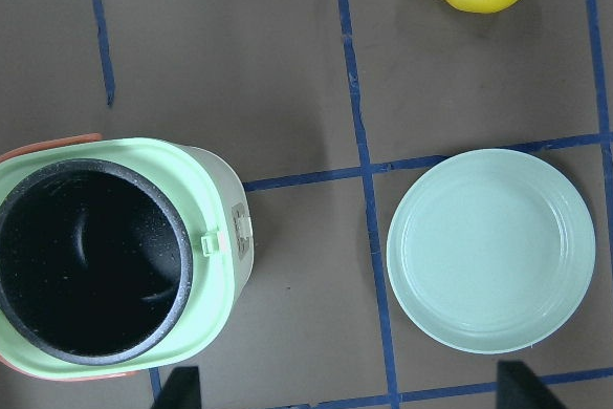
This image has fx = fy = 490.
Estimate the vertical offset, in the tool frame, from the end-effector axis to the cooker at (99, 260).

down 30 millimetres

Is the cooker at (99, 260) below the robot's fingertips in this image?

no

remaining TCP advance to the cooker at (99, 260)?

~277 millimetres

